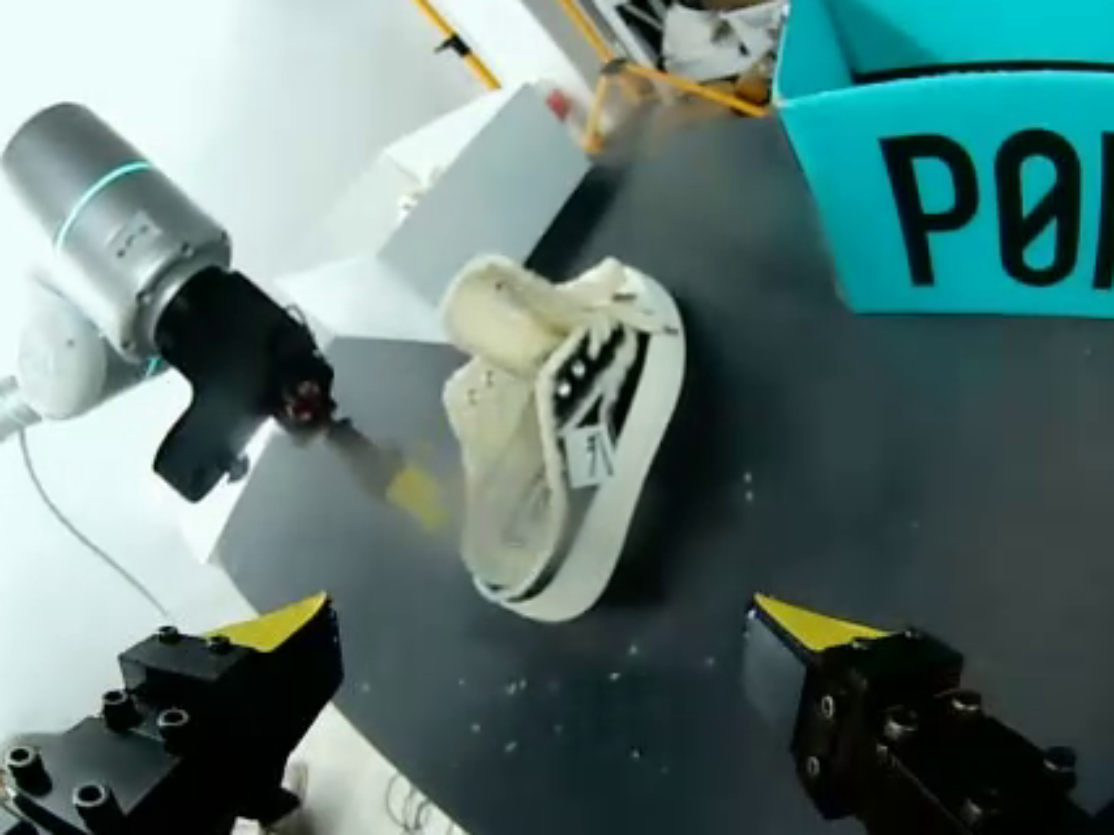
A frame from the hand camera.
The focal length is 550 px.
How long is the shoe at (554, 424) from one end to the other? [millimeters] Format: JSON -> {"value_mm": 202}
